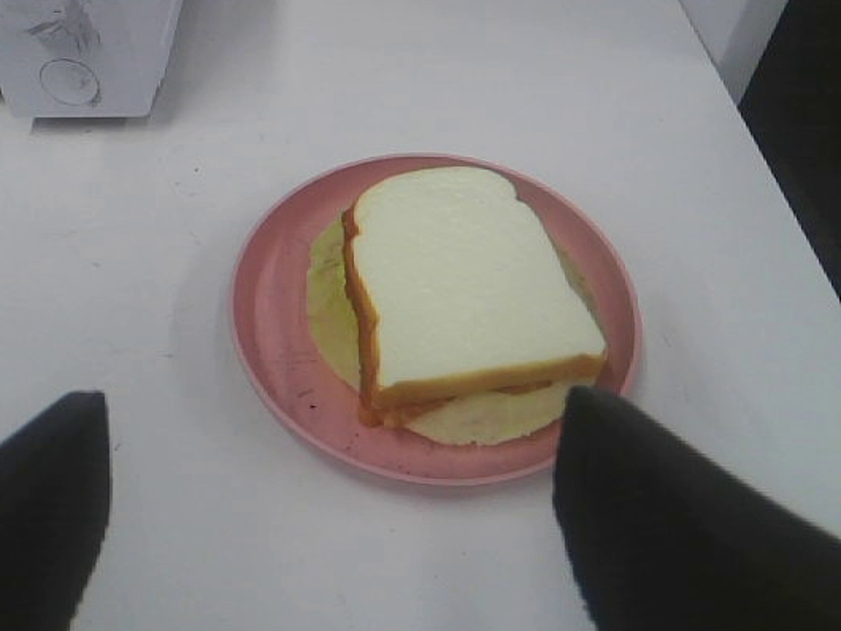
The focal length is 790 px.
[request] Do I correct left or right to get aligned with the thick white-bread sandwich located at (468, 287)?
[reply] Right, as far as I can tell.
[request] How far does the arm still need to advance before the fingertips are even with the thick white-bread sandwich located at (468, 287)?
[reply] Still 241 mm.
